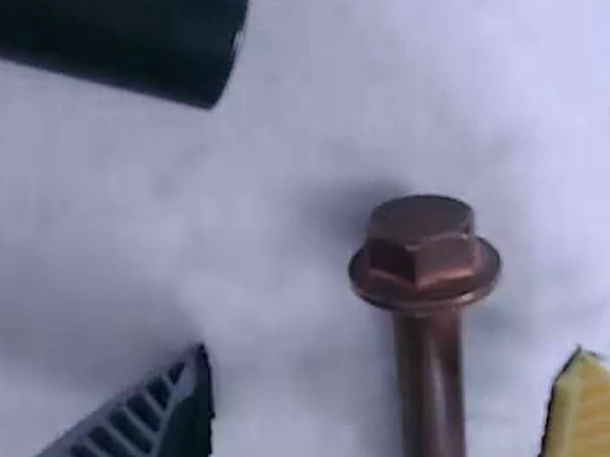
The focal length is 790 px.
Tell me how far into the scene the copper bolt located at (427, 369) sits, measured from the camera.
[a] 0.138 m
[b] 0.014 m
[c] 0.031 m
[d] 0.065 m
a
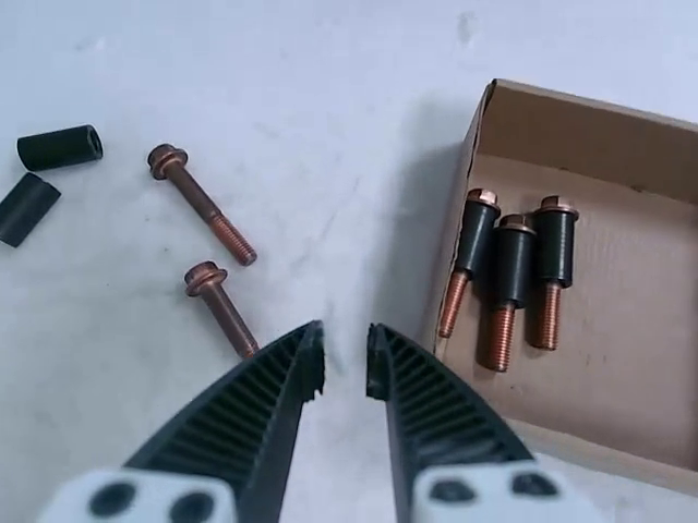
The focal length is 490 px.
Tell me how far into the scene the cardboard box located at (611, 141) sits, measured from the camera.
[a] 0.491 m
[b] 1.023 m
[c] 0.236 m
c
